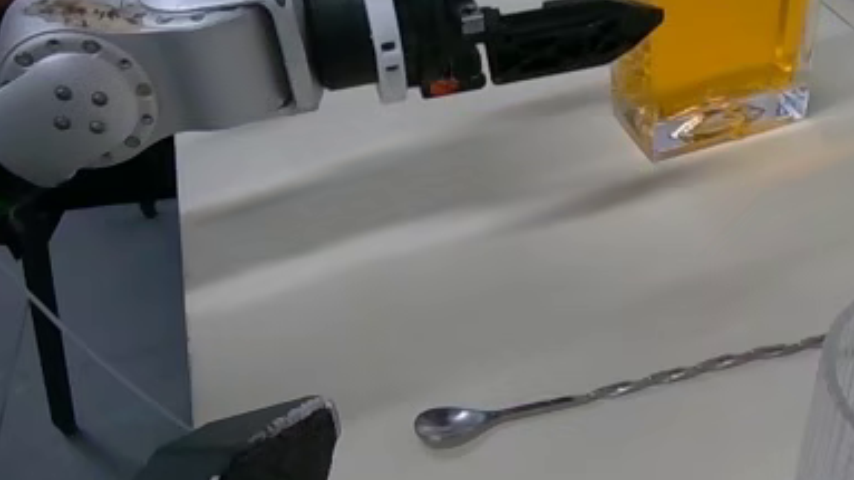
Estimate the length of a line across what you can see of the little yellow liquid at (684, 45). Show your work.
Real span ≈ 9.1 cm
Opposite edges: (618, 61), (809, 17)
Span in the image = √((809 − 618)² + (61 − 17)²) = 196 px
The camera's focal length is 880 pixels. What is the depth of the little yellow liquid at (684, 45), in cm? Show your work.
Depth = focal length × real span ÷ span in the image = 880 × 9.1 ÷ 196 = 40.9 cm
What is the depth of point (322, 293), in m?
0.386
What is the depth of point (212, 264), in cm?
40.3
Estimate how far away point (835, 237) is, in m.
0.391
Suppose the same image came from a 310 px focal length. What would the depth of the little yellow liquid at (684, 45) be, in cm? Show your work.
Depth = focal length × real span ÷ span in the image = 310 × 9.1 ÷ 196 = 14.4 cm
